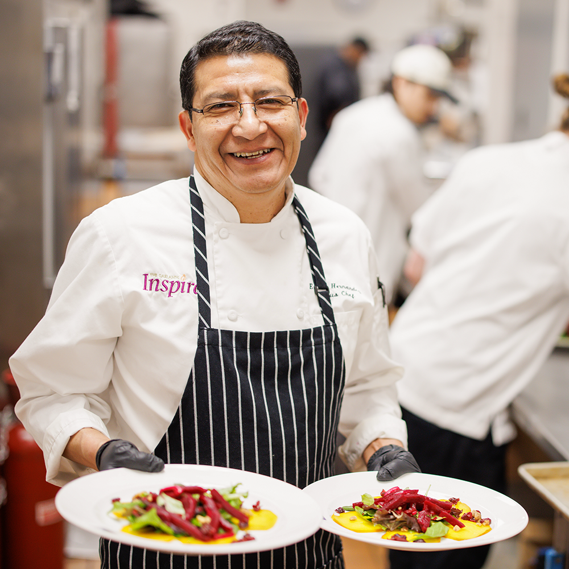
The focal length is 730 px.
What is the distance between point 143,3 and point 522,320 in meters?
7.01

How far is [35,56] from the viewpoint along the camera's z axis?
268cm

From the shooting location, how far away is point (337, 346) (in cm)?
147

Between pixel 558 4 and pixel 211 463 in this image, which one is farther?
pixel 558 4

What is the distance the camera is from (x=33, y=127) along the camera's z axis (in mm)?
2738

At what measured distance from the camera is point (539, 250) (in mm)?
2225

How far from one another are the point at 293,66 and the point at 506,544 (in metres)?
2.44

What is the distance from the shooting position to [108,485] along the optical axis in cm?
113

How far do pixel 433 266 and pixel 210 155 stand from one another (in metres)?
1.39

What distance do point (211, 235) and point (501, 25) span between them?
14.0 feet

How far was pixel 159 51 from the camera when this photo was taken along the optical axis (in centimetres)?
741

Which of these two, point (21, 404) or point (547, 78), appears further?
point (547, 78)

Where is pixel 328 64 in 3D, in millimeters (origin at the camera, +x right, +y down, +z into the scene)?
(382, -1930, 6387)

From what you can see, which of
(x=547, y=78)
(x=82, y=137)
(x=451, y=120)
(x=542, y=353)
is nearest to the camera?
(x=542, y=353)

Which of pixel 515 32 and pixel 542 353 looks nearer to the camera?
pixel 542 353

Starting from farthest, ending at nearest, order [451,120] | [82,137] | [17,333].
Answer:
[451,120], [82,137], [17,333]

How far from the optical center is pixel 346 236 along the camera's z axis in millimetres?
1562

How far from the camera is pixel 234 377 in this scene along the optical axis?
1342mm

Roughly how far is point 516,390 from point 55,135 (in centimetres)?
197

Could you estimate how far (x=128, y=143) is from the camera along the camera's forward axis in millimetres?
7207

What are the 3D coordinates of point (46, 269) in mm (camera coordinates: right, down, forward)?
(-933, -59, 2852)

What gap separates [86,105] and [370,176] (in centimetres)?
182

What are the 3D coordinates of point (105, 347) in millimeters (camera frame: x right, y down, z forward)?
(-329, 117, 1340)
